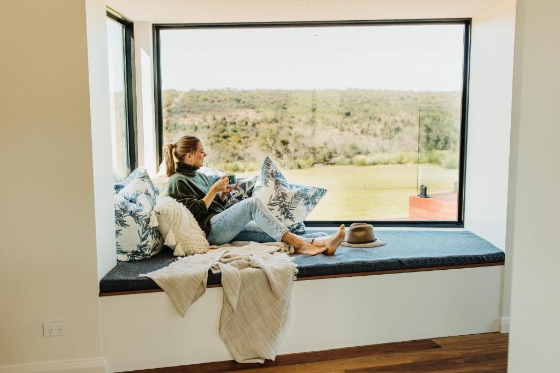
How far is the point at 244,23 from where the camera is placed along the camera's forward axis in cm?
407

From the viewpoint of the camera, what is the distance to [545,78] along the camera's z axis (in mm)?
1502

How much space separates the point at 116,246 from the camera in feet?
10.1

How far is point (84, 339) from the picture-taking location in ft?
9.04

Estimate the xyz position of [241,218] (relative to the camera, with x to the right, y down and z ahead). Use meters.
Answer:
(-0.24, 0.20, 3.35)

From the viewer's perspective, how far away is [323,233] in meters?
3.77

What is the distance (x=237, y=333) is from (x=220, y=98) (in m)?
1.97

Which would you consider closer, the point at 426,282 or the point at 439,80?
the point at 426,282

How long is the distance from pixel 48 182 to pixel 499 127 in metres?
2.82

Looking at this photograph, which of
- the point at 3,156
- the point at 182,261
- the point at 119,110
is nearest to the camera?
the point at 3,156

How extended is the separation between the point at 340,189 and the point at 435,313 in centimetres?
135

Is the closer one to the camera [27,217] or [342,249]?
[27,217]

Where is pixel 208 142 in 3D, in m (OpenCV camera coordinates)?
(-0.57, -0.35, 4.18)

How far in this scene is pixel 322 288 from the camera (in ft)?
10.0

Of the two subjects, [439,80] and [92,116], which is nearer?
[92,116]

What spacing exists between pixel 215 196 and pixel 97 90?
4.21 feet

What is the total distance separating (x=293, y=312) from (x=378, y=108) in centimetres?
192

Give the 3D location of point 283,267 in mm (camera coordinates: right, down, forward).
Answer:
(17, 458, 2971)

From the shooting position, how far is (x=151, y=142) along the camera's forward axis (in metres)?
4.11

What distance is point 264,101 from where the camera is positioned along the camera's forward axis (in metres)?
4.17

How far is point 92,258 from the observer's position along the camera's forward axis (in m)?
2.71

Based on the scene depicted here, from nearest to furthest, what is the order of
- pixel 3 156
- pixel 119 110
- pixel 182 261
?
pixel 3 156 < pixel 182 261 < pixel 119 110

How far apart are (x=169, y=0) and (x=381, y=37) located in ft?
5.52
